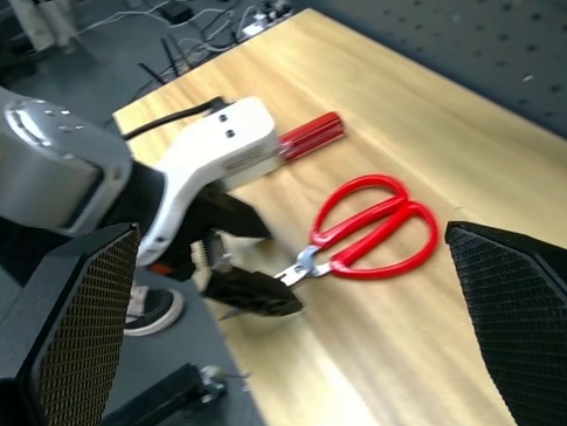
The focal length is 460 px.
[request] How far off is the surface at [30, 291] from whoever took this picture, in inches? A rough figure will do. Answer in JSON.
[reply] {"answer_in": 3}
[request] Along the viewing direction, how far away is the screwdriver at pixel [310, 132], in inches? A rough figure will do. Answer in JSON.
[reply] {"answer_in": 16}
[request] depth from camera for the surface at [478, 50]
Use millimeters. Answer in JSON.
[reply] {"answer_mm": 381}
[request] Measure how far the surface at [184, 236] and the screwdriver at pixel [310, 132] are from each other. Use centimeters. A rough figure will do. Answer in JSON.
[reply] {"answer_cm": 19}
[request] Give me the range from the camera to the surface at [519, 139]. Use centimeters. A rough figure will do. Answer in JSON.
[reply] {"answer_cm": 36}
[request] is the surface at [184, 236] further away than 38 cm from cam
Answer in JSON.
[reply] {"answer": false}
